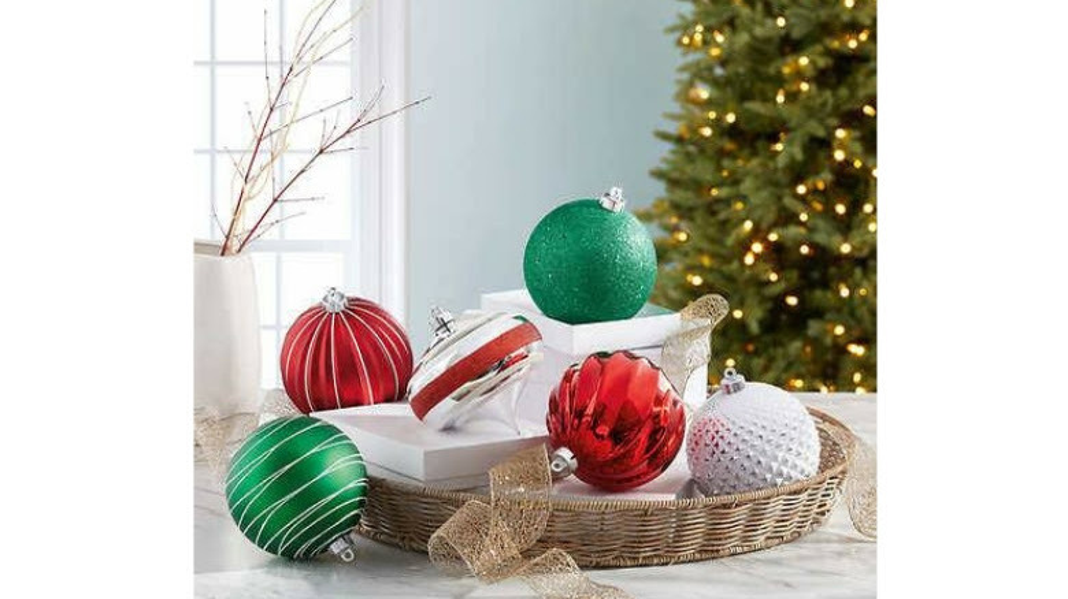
The range from the camera to the white vase at (225, 334) is 225 centimeters.
From the lens, the wicker basket is about 189 centimeters away.
The camera sees the spot at (492, 506) at a depth of 187 centimeters.
The actual distance between the wicker basket at (634, 516) and the white textured ornament at (751, 439) is close to 15 centimeters.
The Euclidean distance from the red glass ball at (616, 420) to the green glass ball at (296, 486) measures 31 centimeters.
The z-distance from the camera to the red glass ball at (616, 420) is 194 centimeters.
In camera coordinates, the white textured ornament at (751, 439) has a depth of 196 centimeters.
